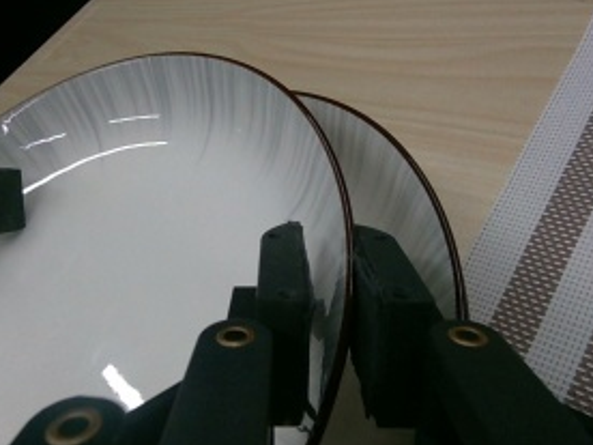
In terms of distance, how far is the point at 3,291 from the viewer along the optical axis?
0.593 ft

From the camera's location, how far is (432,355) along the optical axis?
67 mm

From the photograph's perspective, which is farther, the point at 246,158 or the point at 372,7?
the point at 372,7

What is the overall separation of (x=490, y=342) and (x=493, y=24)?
0.18 m

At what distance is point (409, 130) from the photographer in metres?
0.18

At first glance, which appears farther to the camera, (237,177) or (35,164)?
(35,164)

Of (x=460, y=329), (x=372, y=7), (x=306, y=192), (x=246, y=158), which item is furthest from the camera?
(x=372, y=7)

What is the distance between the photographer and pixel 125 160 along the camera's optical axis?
18.2 cm

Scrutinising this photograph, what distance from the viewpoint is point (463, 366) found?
0.06 metres

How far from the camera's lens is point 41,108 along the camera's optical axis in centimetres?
18.0

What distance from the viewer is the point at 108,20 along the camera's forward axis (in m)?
0.41

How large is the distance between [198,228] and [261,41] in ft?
0.51

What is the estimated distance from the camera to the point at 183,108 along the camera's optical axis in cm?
16.8

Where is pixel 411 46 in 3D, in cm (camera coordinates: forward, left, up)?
(21.5, -5.2, 8.0)

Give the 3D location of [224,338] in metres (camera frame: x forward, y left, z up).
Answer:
(0.070, 0.011, -0.018)

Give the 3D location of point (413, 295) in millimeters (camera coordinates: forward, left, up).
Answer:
(73, -18, -11)

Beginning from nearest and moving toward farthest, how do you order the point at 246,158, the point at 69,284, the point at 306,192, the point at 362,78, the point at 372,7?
the point at 306,192 < the point at 246,158 < the point at 69,284 < the point at 362,78 < the point at 372,7

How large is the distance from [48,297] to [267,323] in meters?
0.14

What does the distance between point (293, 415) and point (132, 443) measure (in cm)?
2.9

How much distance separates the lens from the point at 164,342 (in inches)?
5.76

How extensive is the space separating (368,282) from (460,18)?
0.587 ft

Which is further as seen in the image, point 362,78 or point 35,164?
point 362,78

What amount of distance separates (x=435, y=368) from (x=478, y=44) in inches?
6.77
